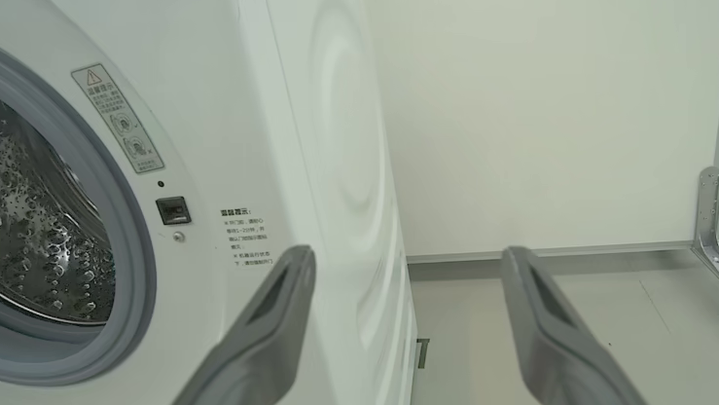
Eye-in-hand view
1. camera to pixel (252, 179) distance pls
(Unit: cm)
29.8 centimetres
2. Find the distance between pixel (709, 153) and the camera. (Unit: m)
0.756 metres
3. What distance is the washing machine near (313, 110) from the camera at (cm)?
36.0 centimetres
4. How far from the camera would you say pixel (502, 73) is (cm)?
76.3 centimetres
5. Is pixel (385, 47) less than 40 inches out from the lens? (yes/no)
yes
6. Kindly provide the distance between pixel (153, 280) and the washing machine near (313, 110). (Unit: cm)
17.5 centimetres
